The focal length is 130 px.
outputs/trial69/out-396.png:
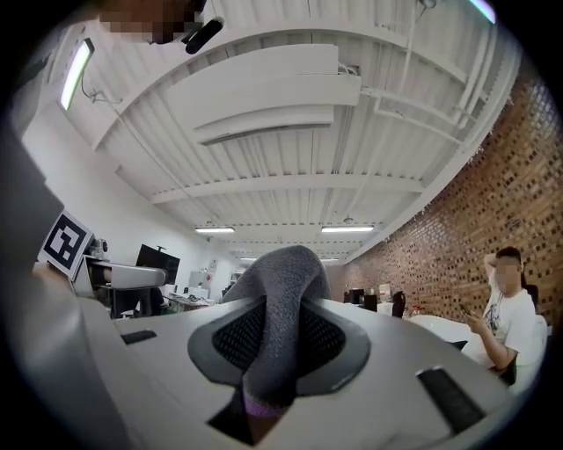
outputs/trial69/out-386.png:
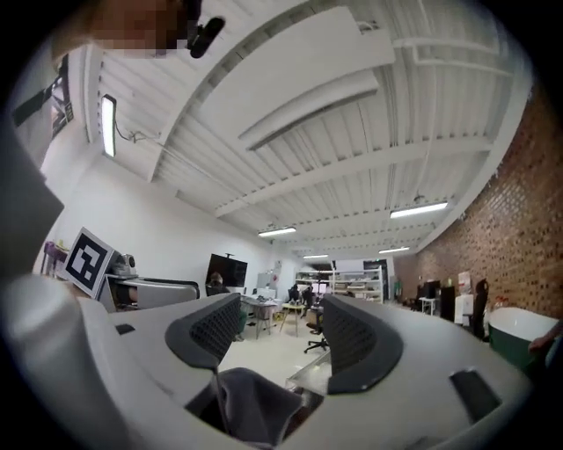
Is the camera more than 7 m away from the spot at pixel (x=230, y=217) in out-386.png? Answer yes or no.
no
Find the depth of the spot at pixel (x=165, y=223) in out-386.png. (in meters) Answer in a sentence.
The z-distance from the camera to the spot at pixel (x=165, y=223) in out-386.png is 2.32 m.
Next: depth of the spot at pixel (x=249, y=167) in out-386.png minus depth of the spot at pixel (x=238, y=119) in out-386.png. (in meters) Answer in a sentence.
The extra depth of the spot at pixel (x=249, y=167) in out-386.png over the spot at pixel (x=238, y=119) in out-386.png is 1.01 m.
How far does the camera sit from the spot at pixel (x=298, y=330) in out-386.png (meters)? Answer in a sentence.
The distance between the camera and the spot at pixel (x=298, y=330) in out-386.png comes out to 2.99 m.
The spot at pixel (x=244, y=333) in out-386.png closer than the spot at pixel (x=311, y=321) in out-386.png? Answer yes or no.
no
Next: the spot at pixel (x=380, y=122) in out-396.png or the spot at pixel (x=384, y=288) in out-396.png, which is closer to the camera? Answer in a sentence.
For the spot at pixel (x=380, y=122) in out-396.png versus the spot at pixel (x=384, y=288) in out-396.png, closer to the camera is the spot at pixel (x=380, y=122) in out-396.png.
